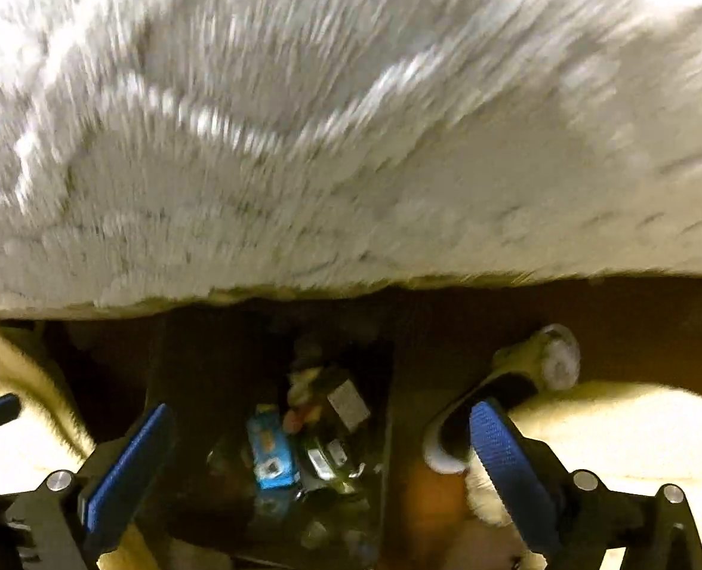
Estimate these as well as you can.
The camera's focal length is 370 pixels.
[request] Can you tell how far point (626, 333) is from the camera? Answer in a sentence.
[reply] The image puts point (626, 333) at a depth of 409 mm.
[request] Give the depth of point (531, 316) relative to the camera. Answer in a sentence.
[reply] The distance between the lens and point (531, 316) is 439 mm.
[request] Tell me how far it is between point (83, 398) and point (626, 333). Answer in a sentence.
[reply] Measured in 3D, the distance from point (83, 398) to point (626, 333) is 845 mm.
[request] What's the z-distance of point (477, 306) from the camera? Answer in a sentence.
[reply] Relative to the camera, point (477, 306) sits at a depth of 439 mm.
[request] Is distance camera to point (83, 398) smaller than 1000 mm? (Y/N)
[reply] Y
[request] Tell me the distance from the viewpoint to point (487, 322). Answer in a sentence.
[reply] The z-distance from the camera to point (487, 322) is 435 mm.
